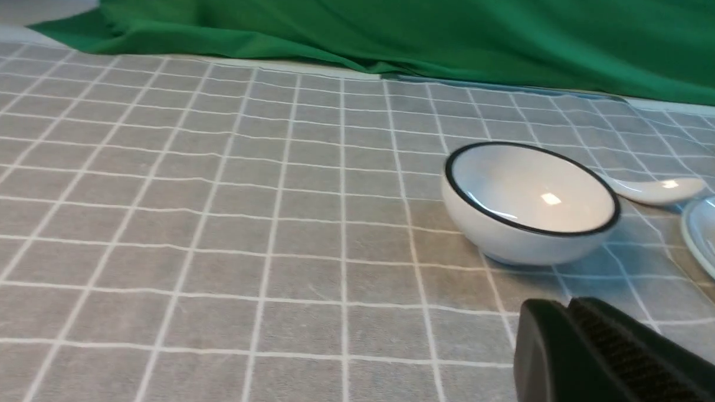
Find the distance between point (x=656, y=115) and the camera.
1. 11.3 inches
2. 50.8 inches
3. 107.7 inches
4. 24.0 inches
4.
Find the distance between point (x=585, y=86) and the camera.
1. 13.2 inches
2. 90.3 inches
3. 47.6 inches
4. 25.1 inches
4.
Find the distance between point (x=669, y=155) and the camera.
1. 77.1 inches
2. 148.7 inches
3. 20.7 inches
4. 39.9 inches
3.
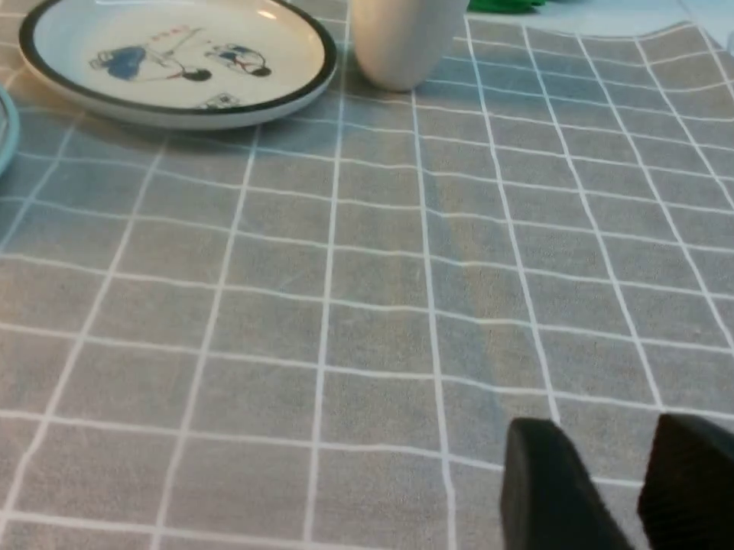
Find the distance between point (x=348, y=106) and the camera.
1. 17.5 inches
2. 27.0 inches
1.
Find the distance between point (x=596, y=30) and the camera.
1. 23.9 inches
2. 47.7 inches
1.
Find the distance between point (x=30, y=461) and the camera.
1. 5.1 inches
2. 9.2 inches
2.
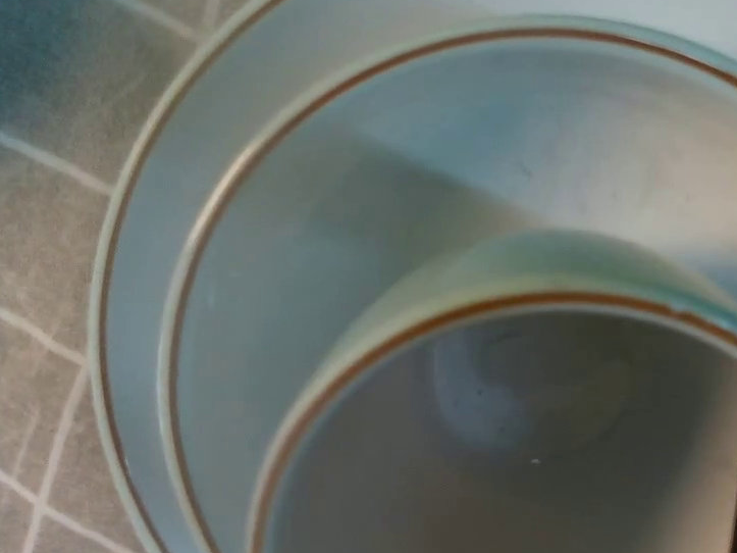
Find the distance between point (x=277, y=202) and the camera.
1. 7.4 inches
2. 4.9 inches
1.
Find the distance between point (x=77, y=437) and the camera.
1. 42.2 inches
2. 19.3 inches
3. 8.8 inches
3.
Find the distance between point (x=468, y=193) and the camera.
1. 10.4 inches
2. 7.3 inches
2.
